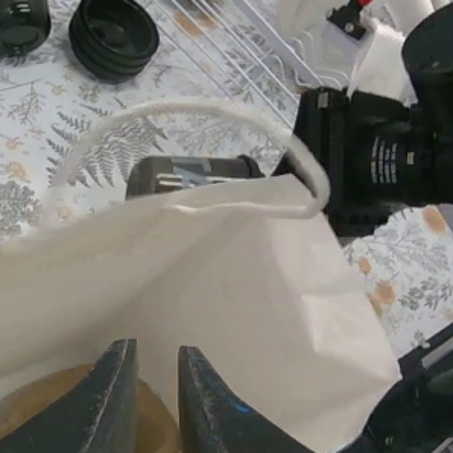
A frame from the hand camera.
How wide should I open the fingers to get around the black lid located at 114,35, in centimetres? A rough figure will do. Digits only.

8

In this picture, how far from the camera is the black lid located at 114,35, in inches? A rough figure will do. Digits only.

24

